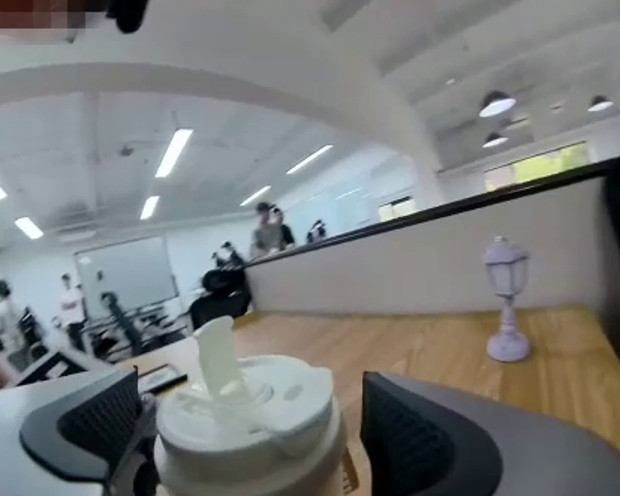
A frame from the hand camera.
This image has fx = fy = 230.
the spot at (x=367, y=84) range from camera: 309.7 centimetres
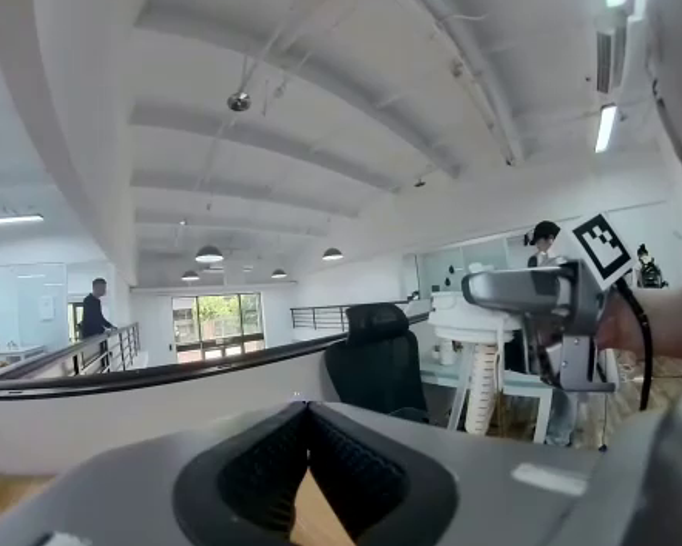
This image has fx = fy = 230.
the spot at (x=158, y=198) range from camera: 376.7 centimetres
